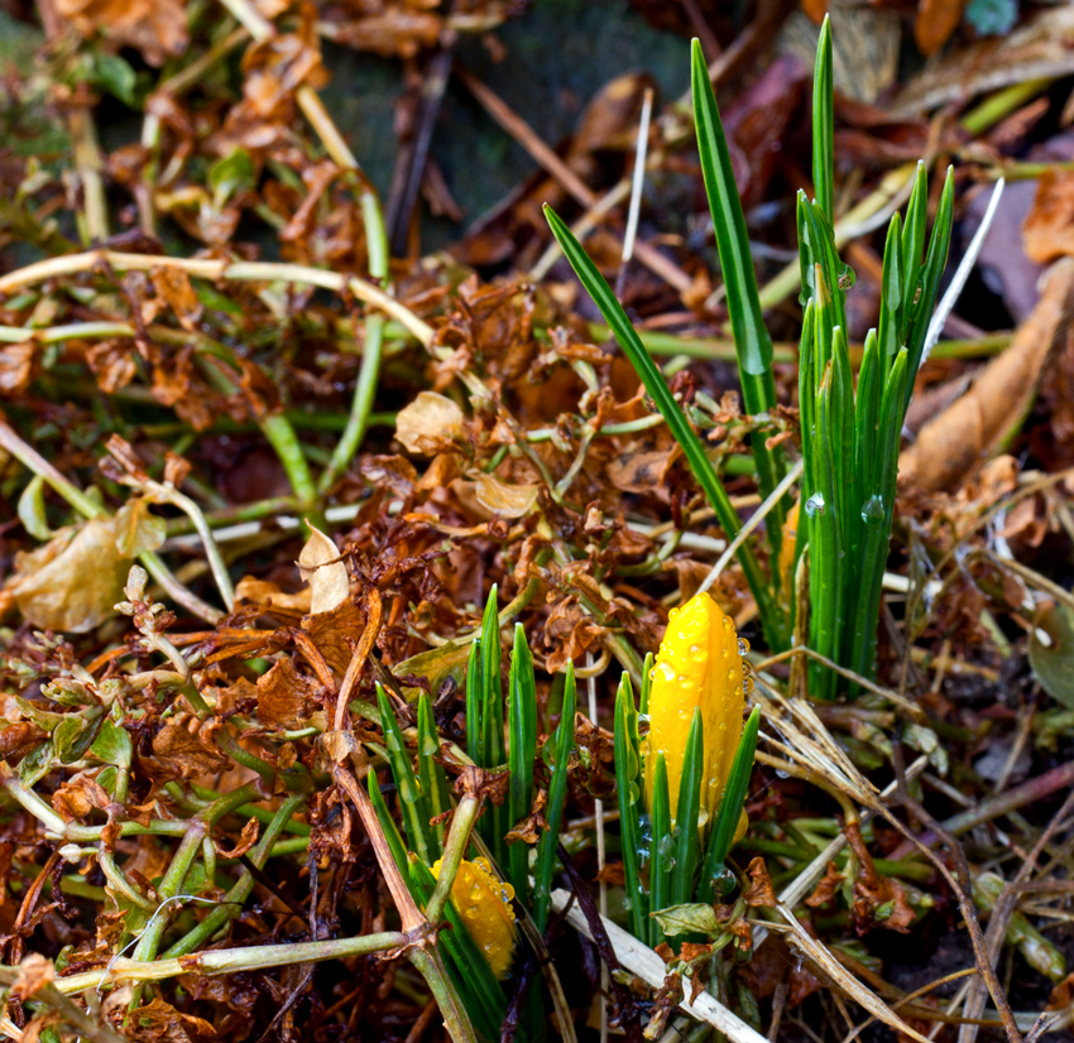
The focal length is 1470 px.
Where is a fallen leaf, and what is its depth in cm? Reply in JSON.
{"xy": [72, 578], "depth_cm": 24.3}
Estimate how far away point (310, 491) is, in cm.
26.4
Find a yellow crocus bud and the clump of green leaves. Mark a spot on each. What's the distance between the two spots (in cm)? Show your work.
Yellow crocus bud: at (689, 690), depth ≈ 18.7 cm
Clump of green leaves: at (824, 385), depth ≈ 18.8 cm
Gap in the image plane ≈ 4.3 cm
Depth gap = 18.8 − 18.7 = 0.1 cm
Distance = √(gap in the image plane² + depth gap²) = √(4.3² + 0.1²) = 4.3 cm
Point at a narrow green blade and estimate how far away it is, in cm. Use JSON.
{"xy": [739, 282], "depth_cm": 21.0}
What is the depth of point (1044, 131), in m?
0.36
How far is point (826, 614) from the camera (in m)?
0.21
